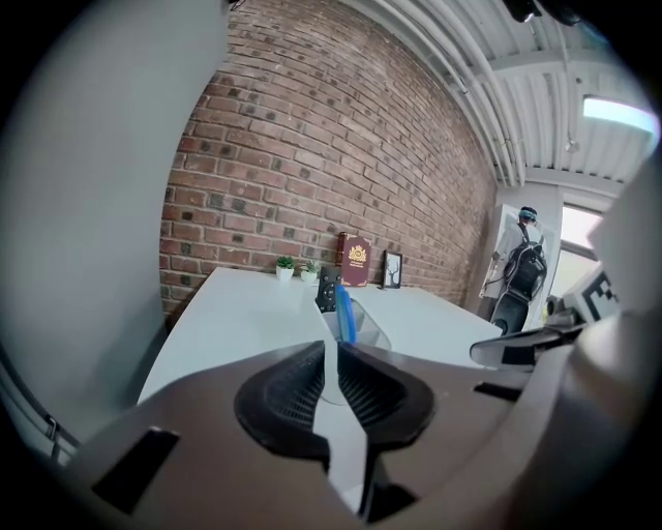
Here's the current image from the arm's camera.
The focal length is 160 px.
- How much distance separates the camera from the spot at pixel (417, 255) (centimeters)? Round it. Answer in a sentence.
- In camera coordinates, the spot at pixel (417, 255) has a depth of 100 cm.
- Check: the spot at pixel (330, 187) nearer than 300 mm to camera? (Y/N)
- N
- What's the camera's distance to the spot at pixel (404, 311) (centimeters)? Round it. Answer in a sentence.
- The depth of the spot at pixel (404, 311) is 56 cm.
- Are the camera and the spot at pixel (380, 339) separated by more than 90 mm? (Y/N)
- Y
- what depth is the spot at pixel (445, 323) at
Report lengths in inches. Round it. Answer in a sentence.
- Looking through the camera, the spot at pixel (445, 323) is about 20 in away.
